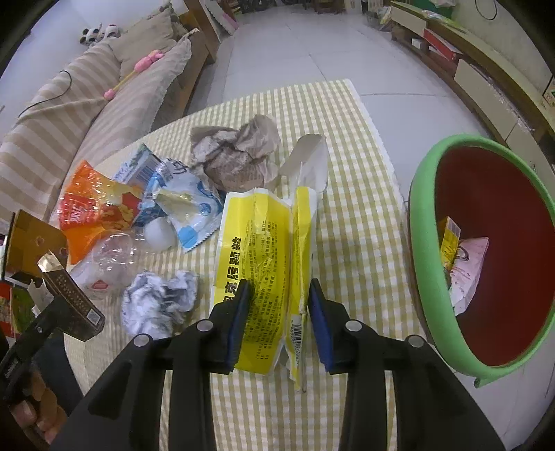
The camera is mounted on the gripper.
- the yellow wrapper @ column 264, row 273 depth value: 10.9cm.
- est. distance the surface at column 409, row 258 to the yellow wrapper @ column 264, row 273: 11.4cm.
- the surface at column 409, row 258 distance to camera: 14.3cm.
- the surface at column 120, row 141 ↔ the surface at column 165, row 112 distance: 26.8cm.
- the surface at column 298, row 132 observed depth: 21.0cm.
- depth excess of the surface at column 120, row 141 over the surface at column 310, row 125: 24.6cm.
